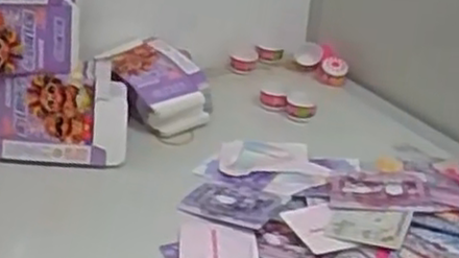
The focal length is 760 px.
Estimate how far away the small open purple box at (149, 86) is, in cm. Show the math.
Opposite edges: (132, 40), (193, 129)
True size ≈ 11.9 cm
Size in pixels = √((193 − 132)² + (129 − 40)²) = 108 px
Depth = focal length × true size ÷ size in pixels = 760 × 11.9 ÷ 108 = 83.7 cm
